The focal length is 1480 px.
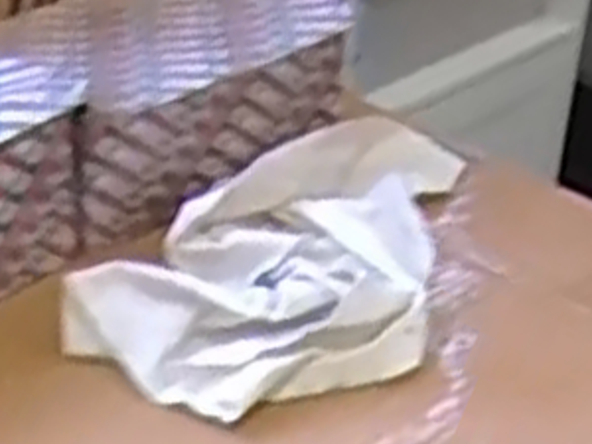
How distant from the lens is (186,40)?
40.63 inches

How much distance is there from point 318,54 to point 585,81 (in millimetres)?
973

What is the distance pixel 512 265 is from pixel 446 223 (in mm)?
56

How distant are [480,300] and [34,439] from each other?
34.8cm

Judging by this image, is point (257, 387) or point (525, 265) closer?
point (257, 387)

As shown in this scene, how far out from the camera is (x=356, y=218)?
39.29 inches

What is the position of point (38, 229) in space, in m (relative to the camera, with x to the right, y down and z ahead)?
(-0.163, 0.005, 0.928)

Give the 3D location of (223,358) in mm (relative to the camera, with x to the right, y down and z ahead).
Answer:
(-41, 77, 838)

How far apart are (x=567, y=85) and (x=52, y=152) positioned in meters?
1.057

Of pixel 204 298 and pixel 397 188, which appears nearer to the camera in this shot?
pixel 204 298

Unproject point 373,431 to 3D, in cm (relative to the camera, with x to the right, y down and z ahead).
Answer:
(4.4, 11.8, 83.9)

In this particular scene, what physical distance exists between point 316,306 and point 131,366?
0.114 meters

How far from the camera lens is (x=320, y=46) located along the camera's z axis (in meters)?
1.042

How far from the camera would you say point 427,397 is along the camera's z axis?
2.844ft

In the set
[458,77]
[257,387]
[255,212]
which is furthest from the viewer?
[458,77]

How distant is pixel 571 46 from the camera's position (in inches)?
70.64

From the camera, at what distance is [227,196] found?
0.962m

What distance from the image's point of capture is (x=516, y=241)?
1026 millimetres

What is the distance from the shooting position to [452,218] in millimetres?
1050

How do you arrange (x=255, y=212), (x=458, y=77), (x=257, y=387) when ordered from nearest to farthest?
1. (x=257, y=387)
2. (x=255, y=212)
3. (x=458, y=77)

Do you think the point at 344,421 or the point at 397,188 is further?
the point at 397,188

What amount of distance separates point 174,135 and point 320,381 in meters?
0.225

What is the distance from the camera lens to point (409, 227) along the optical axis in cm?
101.9
